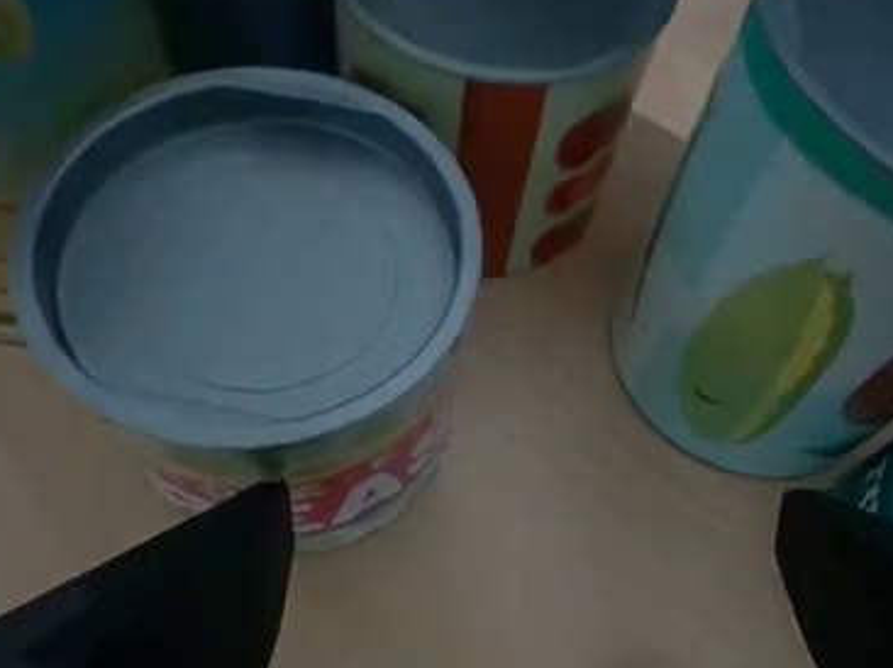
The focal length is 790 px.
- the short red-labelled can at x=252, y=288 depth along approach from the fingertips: 0.4 in
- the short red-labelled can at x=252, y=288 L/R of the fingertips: left
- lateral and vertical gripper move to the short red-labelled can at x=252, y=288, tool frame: 1.6 in to the left; 1.3 in up
